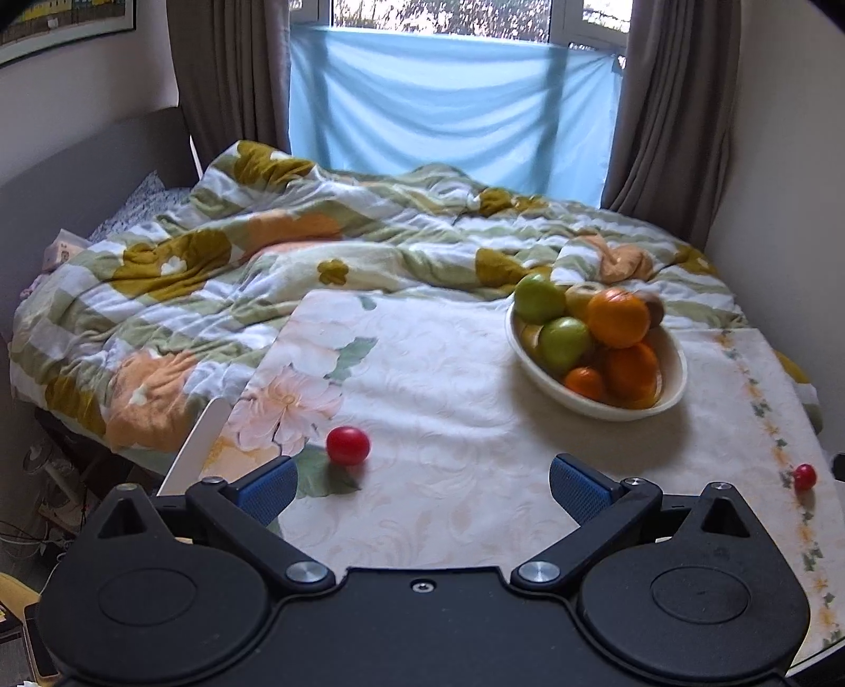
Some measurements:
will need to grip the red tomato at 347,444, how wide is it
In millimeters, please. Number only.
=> 31
